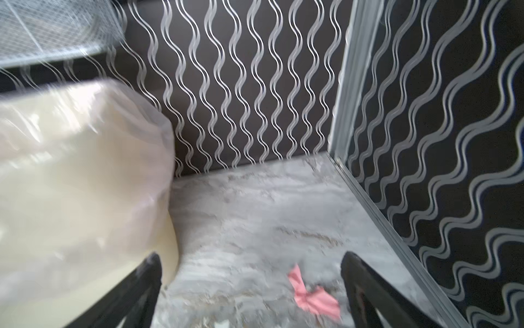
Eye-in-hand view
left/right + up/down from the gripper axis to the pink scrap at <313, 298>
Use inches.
Move 3.5 in to the right and 7.6 in down.

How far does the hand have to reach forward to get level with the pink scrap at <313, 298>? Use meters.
Looks like 0.086 m.

